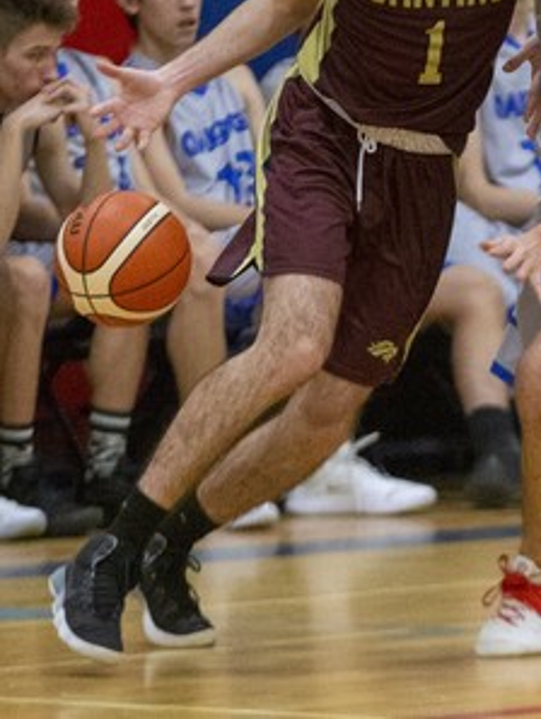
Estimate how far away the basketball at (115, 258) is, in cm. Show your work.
Endpoints: (124, 190), (124, 327)
Real span ≈ 28.2 cm
Span in the image = 327 − 190 = 137 px
Focal length ≈ 5750 px
Distance = focal length × real span ÷ span in the image = 5750 × 28.2 ÷ 137 = 1183.6 cm
